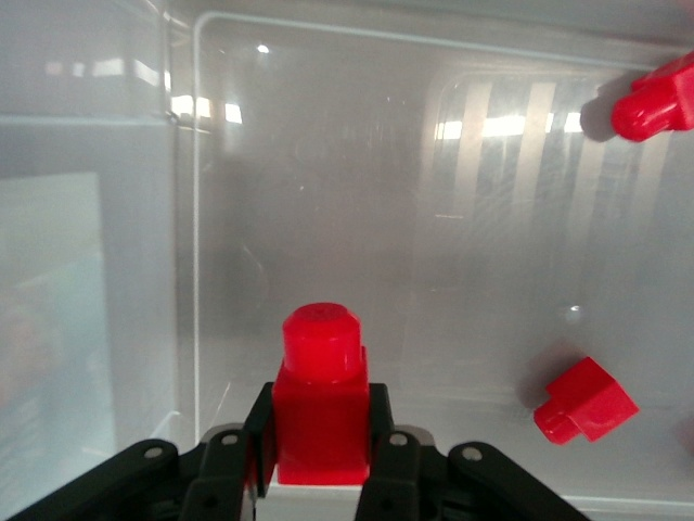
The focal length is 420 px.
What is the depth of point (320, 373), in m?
0.130
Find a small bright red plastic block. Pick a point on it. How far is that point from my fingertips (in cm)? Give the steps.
Where the fingertips would meet: at (324, 424), depth: about 16.4 cm
Small bright red plastic block: at (319, 401), depth: about 13.0 cm
Ahead = object depth - fingertip depth = 13.0 - 16.4 = -3.4 cm
Right of the fingertips: about 0.1 cm
Down from the fingertips: about -2.0 cm
Total distance = sqrt(ahead^2 + right^2 + down^2) = sqrt((-3.4)^2 + 0.1^2 + (-2.0)^2) = 3.9 cm
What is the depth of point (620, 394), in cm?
26.2
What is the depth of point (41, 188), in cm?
24.2
